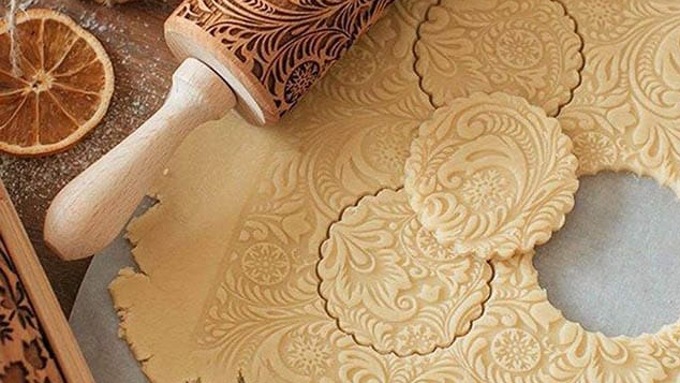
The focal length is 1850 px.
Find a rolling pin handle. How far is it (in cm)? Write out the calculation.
Pixel: (132, 164)
Edge pixels: (55, 250), (216, 74)
Apparent size = sqrt((216 - 55)**2 + (250 - 74)**2) = 239 px
Physical size ~ 9.8 cm
Distance from the camera = focal length * physical size / apparent size = 1850 * 9.8 / 239 = 75.9 cm
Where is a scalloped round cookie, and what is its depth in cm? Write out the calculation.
Pixel: (491, 174)
Edge pixels: (405, 163), (575, 189)
Apparent size = sqrt((575 - 405)**2 + (189 - 163)**2) = 172 px
Physical size ~ 7.5 cm
Distance from the camera = focal length * physical size / apparent size = 1850 * 7.5 / 172 = 80.7 cm
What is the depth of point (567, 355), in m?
0.79
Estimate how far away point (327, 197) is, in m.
0.81
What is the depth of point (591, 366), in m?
0.78
